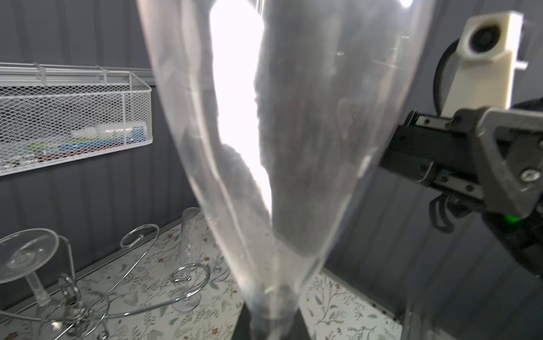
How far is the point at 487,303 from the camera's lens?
61.7cm

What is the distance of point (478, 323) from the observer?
641 mm

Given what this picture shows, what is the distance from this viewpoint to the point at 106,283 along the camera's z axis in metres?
0.608

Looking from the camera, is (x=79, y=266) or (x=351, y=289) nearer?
(x=79, y=266)

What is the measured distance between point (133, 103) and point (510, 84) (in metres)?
0.541

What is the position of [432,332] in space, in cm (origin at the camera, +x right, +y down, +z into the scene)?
(44.3, 41.8, 68.5)

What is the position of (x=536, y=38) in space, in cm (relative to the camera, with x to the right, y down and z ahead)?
(49.1, -22.7, 45.7)

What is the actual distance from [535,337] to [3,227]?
1.177 m

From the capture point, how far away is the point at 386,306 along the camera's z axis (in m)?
0.774

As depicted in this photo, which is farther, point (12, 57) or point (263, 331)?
point (12, 57)

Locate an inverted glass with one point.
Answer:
[15, 255]

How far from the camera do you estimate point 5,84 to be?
37.5 centimetres

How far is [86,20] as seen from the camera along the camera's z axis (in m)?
0.452

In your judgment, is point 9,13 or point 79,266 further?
point 79,266

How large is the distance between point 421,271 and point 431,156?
58.7 cm

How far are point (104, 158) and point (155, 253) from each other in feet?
0.954

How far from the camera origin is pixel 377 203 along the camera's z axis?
700 mm

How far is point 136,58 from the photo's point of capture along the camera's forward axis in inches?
21.62
